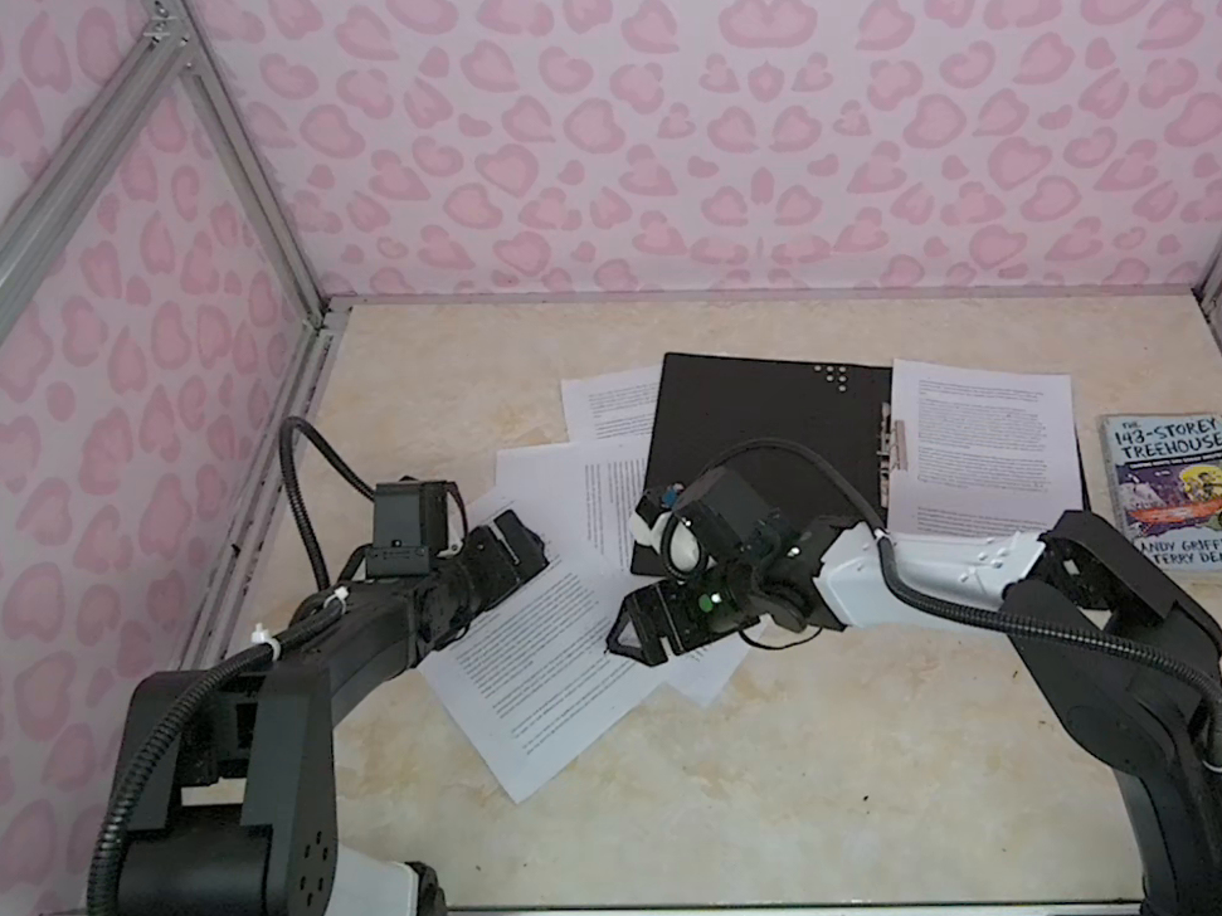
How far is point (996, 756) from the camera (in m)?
0.861
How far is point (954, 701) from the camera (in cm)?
89.8
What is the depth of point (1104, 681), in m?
0.515
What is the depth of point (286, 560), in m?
1.006
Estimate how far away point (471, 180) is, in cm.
113.0
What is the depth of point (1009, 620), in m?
0.528
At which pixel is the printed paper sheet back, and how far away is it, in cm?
(603, 403), 112.9 cm
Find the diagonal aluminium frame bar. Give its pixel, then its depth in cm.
(24, 238), 73.2 cm
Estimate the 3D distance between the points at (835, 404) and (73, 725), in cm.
81.2
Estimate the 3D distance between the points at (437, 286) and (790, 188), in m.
0.490
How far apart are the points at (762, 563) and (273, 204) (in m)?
0.769
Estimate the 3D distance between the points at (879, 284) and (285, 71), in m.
0.758
